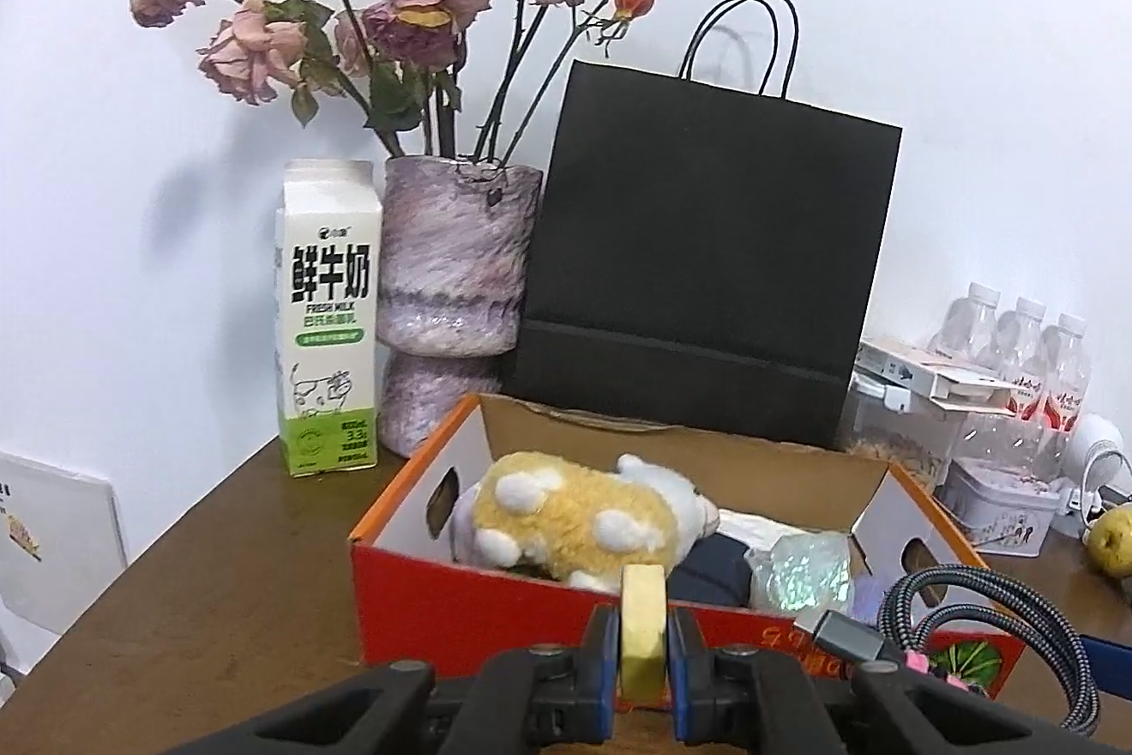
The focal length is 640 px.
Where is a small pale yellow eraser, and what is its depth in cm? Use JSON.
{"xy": [645, 582], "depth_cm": 13.9}
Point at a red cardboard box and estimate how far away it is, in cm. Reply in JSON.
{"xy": [421, 606], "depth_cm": 26.1}
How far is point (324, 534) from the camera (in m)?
0.377
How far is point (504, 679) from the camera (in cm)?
8.9
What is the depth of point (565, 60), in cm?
47.7
